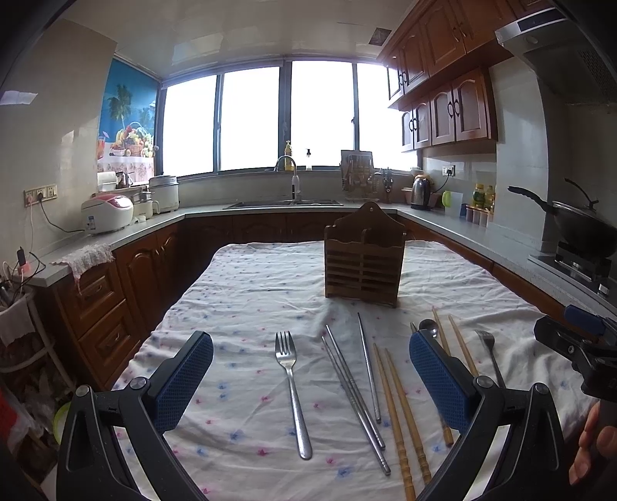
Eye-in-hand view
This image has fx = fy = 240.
Can you tell how far the slatted wooden utensil holder at (364,258) is from the camera? Measure in mm. A rough figure will do. Format: JSON
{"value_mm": 419}
need width of the slatted wooden utensil holder at (364,258)
Measure in mm. A rough figure will do. Format: JSON
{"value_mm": 145}
The flowered tablecloth at (251,293) and the steel fork at (293,393): which is further from the camera? Format: JSON
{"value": "flowered tablecloth"}
What's the distance to the kettle at (420,191) from the camera position? Measure in mm. A rough figure will do. Format: JSON
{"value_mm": 1467}
How far does the slatted wooden utensil holder at (364,258) sit from the flowered tablecloth at (251,293)? Measure in mm. A rough figure will do. Format: JSON
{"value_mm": 240}
